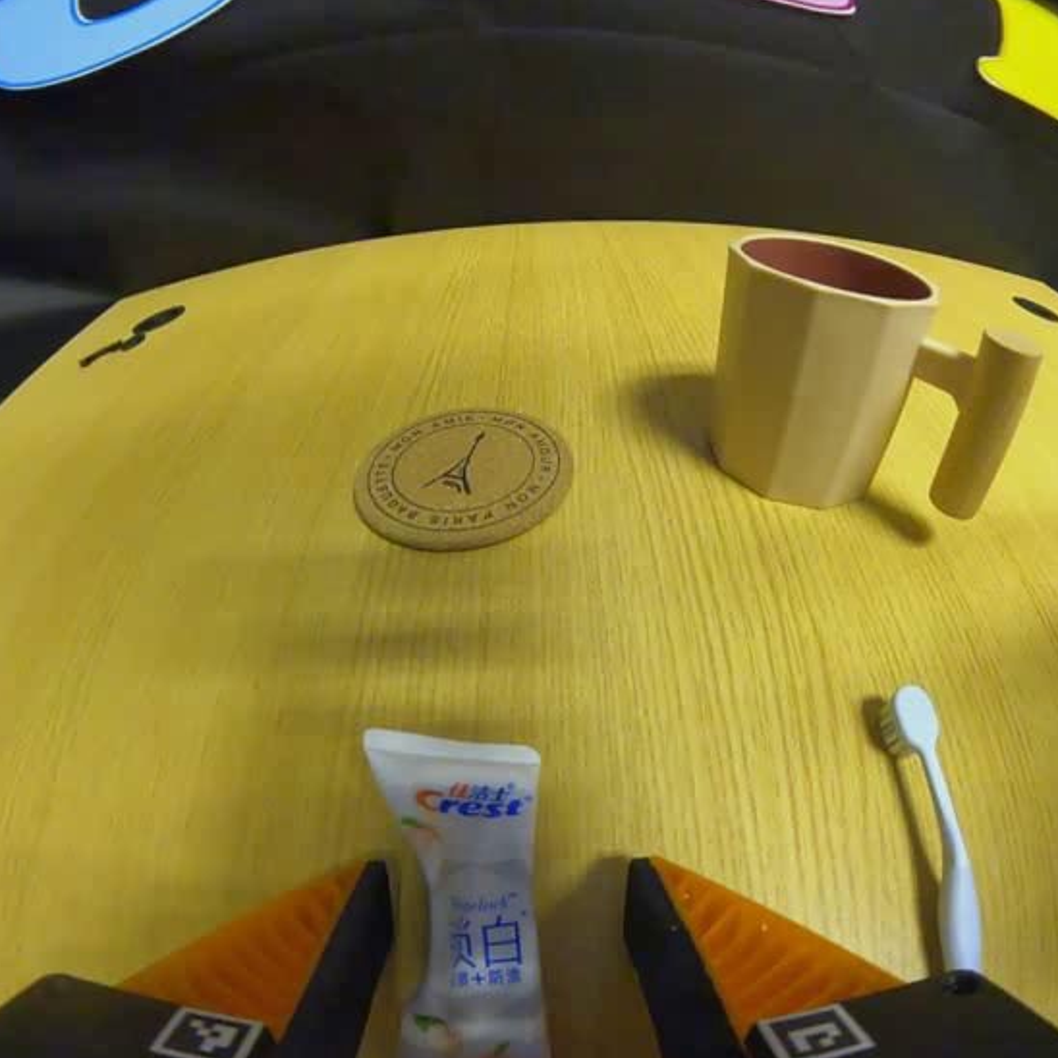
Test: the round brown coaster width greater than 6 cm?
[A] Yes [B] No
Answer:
A
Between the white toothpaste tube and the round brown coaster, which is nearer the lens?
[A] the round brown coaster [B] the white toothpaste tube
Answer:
B
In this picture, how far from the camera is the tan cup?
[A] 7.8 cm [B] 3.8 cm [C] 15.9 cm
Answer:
C
